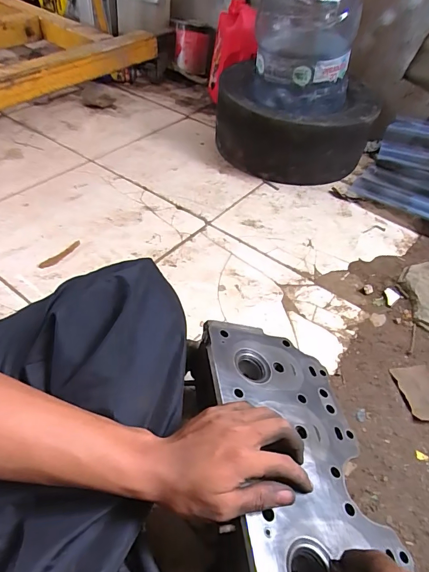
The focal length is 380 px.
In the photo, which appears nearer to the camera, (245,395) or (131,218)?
(245,395)

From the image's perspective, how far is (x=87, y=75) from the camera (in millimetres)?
1155

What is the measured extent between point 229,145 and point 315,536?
854 millimetres

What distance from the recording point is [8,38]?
4.295ft

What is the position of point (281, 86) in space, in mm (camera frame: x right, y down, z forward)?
(162, -481, 922)

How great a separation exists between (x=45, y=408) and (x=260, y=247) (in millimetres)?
604

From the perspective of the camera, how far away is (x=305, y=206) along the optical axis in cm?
93.6

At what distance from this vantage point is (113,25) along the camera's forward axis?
1.434 meters

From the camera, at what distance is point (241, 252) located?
2.712 feet

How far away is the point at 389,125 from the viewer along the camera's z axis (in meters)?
1.040

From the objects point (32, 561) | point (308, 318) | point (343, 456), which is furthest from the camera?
point (308, 318)

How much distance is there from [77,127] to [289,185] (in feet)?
2.259

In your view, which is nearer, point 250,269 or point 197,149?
point 250,269

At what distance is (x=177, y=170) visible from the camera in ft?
3.394

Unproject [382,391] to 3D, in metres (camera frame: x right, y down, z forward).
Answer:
(0.271, 0.170, 0.616)

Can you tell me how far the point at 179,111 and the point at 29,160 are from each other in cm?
52.4

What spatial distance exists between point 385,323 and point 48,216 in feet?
2.457

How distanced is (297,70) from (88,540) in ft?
3.041

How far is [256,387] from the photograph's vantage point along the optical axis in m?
0.451

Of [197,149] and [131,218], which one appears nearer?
[131,218]

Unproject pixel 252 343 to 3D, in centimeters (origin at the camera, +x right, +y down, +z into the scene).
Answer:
(5.0, 7.6, 50.2)

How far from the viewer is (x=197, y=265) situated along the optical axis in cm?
79.1

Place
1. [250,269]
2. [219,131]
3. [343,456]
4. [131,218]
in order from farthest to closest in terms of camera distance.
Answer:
[219,131] > [131,218] > [250,269] > [343,456]
